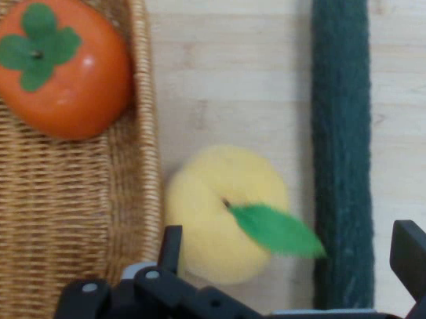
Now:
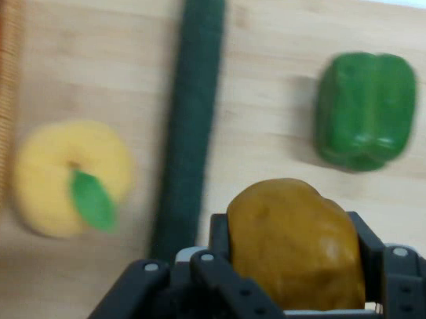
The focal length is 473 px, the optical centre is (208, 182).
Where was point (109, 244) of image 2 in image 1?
[260, 278]
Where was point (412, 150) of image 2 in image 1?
out of view
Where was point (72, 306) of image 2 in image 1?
out of view
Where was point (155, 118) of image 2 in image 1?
[294, 129]
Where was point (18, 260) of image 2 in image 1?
hidden
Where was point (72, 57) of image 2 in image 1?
[195, 70]
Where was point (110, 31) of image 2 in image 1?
[232, 37]
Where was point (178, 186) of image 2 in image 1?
[341, 209]
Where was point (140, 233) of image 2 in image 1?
[293, 263]
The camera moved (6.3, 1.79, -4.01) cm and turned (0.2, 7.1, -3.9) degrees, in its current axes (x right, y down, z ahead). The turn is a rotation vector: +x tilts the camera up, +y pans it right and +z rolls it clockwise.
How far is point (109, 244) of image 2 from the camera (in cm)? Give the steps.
In image 1: (260, 278)
Lens distortion: small
Corrected for the turn = (260, 278) rotated by (-0.2, -7.1, 3.9) degrees = (195, 281)
Parallax in x = 195 - 109 = 86 px
Pixels from centre = 195 - 208 = -13 px
Depth = (focal length * move right - pixels from centre * move ahead) / parallax = (473 * 6.3 - (-13) * (-4.01)) / 86 = (2979.9 - 52.13) / 86 = 2927.77 / 86 = 34.0 cm
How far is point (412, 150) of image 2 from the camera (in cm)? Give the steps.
In image 1: out of view, so can't triangulate
Estimated depth: about 39.0 cm
